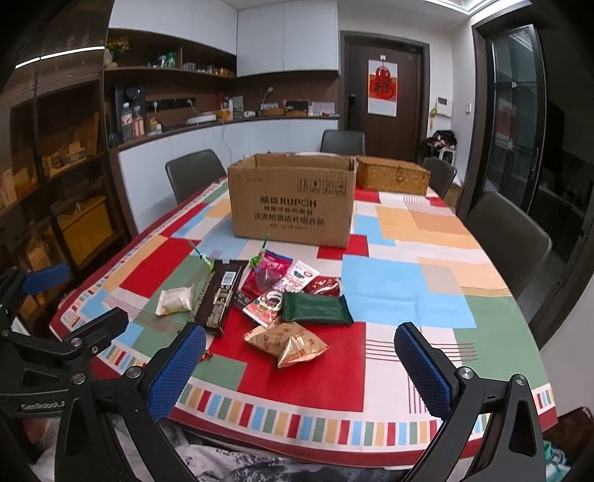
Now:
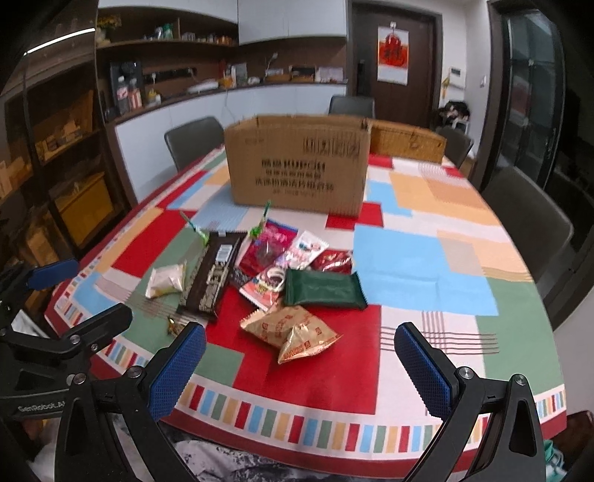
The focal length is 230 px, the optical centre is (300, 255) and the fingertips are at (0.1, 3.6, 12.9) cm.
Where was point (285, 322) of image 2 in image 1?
[283, 334]
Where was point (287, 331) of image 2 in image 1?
[285, 341]
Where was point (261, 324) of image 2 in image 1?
[262, 336]
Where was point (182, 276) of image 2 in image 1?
[191, 297]
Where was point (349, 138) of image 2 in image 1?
[337, 178]
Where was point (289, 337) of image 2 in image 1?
[287, 346]
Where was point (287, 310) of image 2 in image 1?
[284, 325]
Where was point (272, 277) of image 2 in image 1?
[271, 298]
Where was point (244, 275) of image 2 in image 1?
[246, 297]
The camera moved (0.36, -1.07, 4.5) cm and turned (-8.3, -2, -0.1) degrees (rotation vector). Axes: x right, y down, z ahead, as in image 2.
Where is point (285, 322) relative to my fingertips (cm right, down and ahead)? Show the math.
Same point in image 1: (283, 334)
Lens distortion: too large to triangulate
Depth by eye ≈ 19.6 cm
Right of the camera ≈ -1.3 cm
Down from the camera ≈ 5.9 cm
Offset = (right, down, depth) − fingertips = (-1.3, 5.9, 19.6) − (0.1, 3.6, 12.9) = (-1.4, 2.3, 6.7) cm
Would the fingertips close on that exact spot? no
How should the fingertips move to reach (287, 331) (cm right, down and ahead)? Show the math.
Same point in image 1: (285, 341)
Lens distortion: small
With the camera's turn undone = (285, 341) rotated by (8.3, 2, 0.1) degrees = (293, 305)
Parallax in y = 305 − 331 = -26 px
Pixels from centre = 305 − 255 = 50 px
Depth = (focal length × move down − pixels from centre × move ahead) / parallax = (230 × (-1.07) − 50 × 4.5) / (-26) = (-246.1 − 225) / (-26) = -471.1 / (-26) = 18.1 cm
Right of the camera ≈ -1.1 cm
Down from the camera ≈ 6.3 cm
Offset = (right, down, depth) − fingertips = (-1.1, 6.3, 18.1) − (0.1, 3.6, 12.9) = (-1.2, 2.7, 5.2) cm
Would the fingertips close on that exact spot? no
